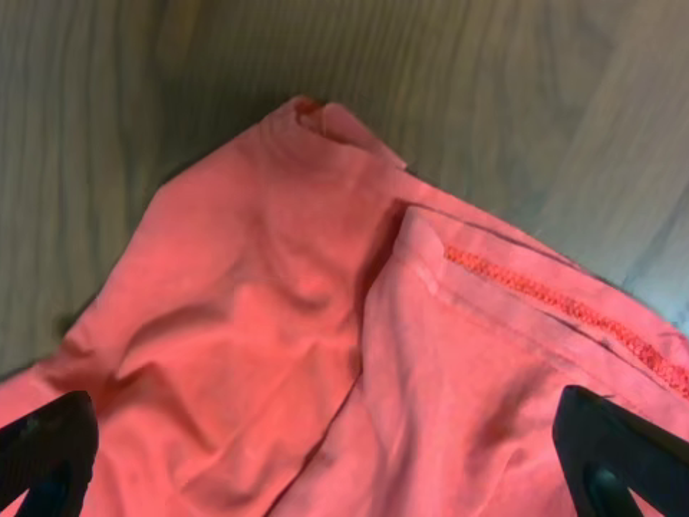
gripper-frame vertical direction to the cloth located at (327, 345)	down
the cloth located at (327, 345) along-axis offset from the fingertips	4.4 in
